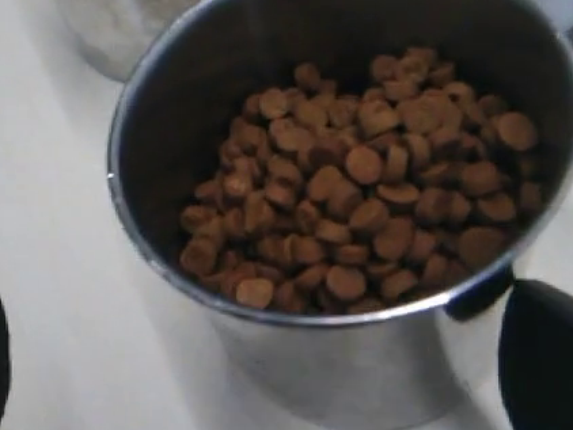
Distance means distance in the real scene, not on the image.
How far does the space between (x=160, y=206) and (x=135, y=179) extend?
0.01 meters

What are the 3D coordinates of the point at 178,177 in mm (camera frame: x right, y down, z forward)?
(-23, -8, 143)

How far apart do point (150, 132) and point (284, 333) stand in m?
0.05

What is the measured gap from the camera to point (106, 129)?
232mm

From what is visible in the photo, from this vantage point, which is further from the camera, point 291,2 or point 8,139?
point 8,139

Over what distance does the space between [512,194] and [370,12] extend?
0.159 feet

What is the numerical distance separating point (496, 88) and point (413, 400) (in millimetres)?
66

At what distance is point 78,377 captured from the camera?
185 millimetres

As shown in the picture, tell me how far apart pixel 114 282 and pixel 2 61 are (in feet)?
0.39

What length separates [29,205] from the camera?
218 millimetres

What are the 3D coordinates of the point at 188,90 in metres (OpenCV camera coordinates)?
(-0.021, -0.026, 0.140)

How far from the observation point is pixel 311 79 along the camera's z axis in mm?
152

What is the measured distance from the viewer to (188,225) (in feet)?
0.46

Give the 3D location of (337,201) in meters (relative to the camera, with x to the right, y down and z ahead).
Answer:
(0.010, -0.003, 0.128)

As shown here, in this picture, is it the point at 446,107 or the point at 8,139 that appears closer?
the point at 446,107

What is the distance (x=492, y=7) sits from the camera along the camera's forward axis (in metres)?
0.13

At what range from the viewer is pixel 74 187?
22.0 centimetres

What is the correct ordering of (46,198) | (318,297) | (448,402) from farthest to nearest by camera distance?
(46,198)
(448,402)
(318,297)

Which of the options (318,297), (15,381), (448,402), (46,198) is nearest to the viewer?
(318,297)

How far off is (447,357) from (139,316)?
99 millimetres

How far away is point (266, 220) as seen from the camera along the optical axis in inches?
5.19

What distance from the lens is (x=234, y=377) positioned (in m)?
0.18

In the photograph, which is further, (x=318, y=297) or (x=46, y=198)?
(x=46, y=198)
